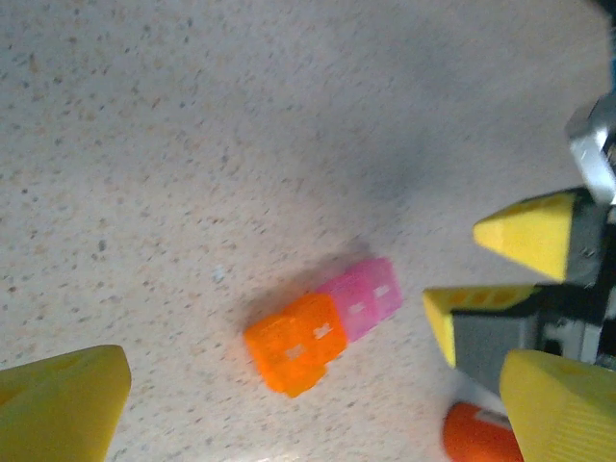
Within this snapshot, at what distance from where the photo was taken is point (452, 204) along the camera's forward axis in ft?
1.149

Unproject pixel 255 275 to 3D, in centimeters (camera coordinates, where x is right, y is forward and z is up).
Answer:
(-3.3, 23.6, -2.8)

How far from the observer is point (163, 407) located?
0.201 meters

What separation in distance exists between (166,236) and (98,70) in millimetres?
94

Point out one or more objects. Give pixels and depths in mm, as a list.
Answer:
- containers (323, 327): 232 mm
- bottle (476, 437): 294 mm

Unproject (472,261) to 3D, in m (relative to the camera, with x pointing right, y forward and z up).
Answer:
(0.158, 0.360, -0.030)

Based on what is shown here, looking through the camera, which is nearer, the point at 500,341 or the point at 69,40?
the point at 500,341

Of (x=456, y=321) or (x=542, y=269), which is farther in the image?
(x=542, y=269)

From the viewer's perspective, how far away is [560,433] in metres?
0.069

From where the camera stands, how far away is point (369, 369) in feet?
0.922

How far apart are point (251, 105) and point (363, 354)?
0.194 meters

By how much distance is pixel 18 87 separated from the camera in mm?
177

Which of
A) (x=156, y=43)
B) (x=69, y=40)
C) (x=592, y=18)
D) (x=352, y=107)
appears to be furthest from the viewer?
(x=592, y=18)

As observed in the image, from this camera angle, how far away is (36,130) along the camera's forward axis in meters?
0.179

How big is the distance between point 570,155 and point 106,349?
1.922ft

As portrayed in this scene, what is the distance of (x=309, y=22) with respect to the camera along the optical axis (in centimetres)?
27.4

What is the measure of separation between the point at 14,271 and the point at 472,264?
1.145 feet

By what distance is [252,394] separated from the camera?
0.753ft
